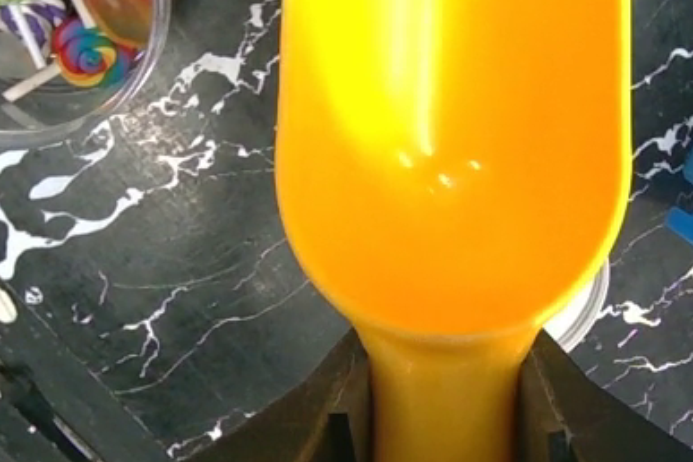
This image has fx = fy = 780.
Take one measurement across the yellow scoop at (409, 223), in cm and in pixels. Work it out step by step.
Actual span ≈ 5.4 cm
Edge pixels: (283, 223), (620, 223)
Span in pixels = 620 − 283 = 337 px
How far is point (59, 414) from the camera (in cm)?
30.5
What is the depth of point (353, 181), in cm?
14.0
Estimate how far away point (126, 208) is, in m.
0.276
